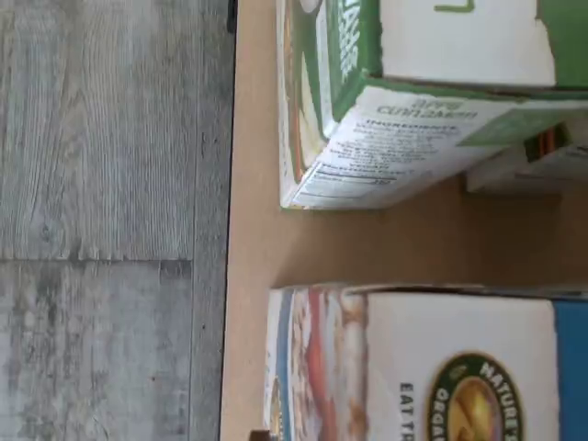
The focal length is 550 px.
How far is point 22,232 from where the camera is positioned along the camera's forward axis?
1.262ft

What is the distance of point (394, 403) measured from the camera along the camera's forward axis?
114 millimetres

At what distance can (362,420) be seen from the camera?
0.381 feet

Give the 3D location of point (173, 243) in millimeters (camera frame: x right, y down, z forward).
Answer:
(-91, 9, 394)

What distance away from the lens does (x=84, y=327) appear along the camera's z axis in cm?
38.1

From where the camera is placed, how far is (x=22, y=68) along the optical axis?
15.69 inches

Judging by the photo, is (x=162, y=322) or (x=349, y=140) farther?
(x=162, y=322)

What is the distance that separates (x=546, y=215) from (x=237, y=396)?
0.696ft

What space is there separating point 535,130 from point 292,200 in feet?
0.482

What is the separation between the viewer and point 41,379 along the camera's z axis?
37.5cm

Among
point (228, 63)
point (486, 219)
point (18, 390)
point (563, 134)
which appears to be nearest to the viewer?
point (563, 134)

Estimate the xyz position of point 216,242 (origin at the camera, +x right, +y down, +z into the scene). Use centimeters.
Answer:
(-6.1, 0.8, 39.7)

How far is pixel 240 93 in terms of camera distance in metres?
0.330

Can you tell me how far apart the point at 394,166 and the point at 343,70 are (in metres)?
0.069

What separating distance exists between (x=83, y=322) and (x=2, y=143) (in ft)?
0.451

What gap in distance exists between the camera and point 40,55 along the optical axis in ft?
1.315

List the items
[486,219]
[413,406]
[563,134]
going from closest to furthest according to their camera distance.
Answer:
[413,406] < [563,134] < [486,219]

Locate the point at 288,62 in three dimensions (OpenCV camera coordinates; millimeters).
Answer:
(-6, -73, 240)

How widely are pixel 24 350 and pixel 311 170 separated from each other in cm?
27.0

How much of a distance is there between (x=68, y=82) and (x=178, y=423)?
253 mm

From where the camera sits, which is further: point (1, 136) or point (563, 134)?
point (1, 136)

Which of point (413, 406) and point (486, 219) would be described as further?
point (486, 219)

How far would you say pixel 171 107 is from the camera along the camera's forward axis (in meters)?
0.405
